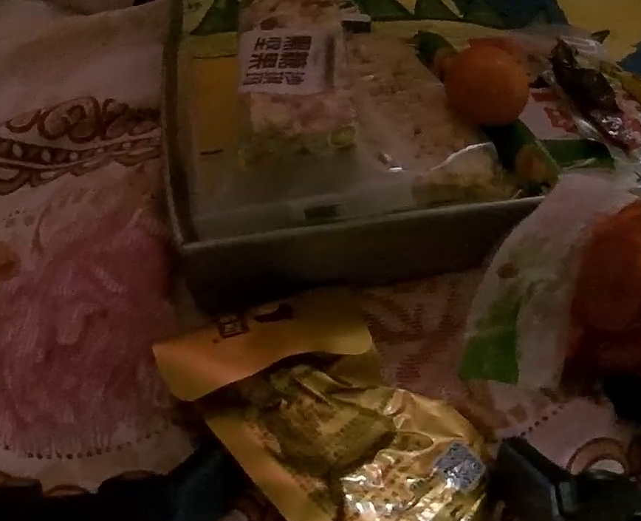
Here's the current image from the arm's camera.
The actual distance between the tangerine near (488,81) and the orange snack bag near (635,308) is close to 4.1 inches.
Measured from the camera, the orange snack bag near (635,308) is 5.8 inches away.
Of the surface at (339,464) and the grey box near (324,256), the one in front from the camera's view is the surface at (339,464).
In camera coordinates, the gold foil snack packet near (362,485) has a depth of 5.2 inches.
